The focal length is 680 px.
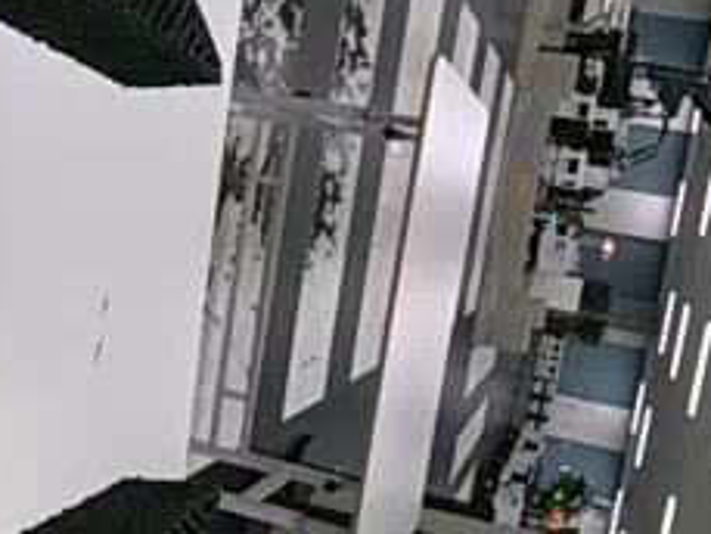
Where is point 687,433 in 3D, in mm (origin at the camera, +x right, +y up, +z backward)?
(3930, -1979, -7410)

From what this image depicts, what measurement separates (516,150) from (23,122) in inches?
248.81

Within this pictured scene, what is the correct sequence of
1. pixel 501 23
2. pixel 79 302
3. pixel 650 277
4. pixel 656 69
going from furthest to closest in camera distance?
pixel 650 277 → pixel 656 69 → pixel 501 23 → pixel 79 302

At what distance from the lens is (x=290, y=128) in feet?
6.25

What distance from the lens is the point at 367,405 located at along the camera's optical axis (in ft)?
12.29

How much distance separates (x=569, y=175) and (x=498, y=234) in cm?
242.0

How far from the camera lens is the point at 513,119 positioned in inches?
244.66

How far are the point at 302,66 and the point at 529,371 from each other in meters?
10.27

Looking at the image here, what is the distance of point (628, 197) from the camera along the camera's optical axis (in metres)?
10.94

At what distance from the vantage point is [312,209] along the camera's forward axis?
264.4 centimetres

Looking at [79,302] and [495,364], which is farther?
[495,364]

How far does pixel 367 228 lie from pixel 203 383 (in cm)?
131.2

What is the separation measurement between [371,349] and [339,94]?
1.48 metres

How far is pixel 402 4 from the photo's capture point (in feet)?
10.18

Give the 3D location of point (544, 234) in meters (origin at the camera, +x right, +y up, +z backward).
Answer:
(2.473, 0.428, -8.520)

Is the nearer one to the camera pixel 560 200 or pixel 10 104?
pixel 10 104

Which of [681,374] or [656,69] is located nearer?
[656,69]

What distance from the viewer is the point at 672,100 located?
5.83 meters

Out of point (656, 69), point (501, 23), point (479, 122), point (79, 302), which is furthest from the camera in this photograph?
point (656, 69)

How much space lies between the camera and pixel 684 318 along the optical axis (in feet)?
30.07

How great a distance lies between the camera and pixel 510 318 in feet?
21.48

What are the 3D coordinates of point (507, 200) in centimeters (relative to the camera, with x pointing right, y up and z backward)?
(151.7, 66.4, -654.9)

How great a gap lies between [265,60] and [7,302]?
178.1cm
